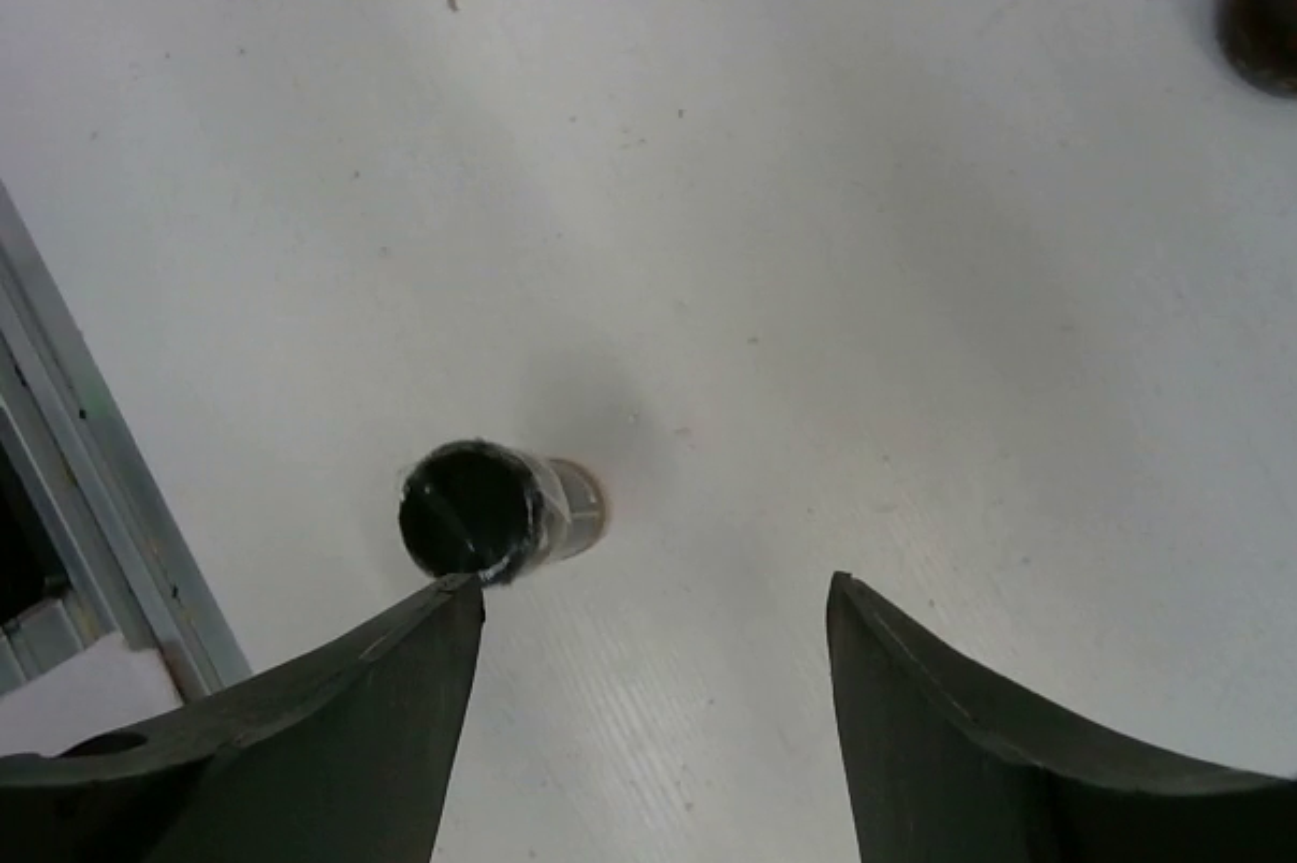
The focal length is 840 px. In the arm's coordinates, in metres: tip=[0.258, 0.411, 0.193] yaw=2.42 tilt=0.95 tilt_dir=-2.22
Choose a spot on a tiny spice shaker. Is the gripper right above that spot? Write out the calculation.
Tiny spice shaker: at (1295, 31)
Going straight down, the gripper lands at: (714, 568)
Offset right in the picture ≈ 0.196 m
Offset up in the picture ≈ 0.183 m
Picture right, in the arm's axes = (cos(yaw), sin(yaw)) = (cos(2.42), sin(2.42)) = (-0.751, 0.661)
Picture up, in the arm's axes = (-sin(yaw), cos(yaw)) = (-0.661, -0.751)
Move = offset right × picture right + offset up × picture up = 0.196 × (-0.751, 0.661) + 0.183 × (-0.661, -0.751) = (-0.268, -0.008) m
New position = tip + move = (0.258, 0.411) + (-0.268, -0.008) = (-0.010, 0.403) m
Length of the move = √((-0.268)² + (-0.008)²) = 0.268 m
Lined up (within 0.02 m)? 0.268 ≥ 0.02, so no
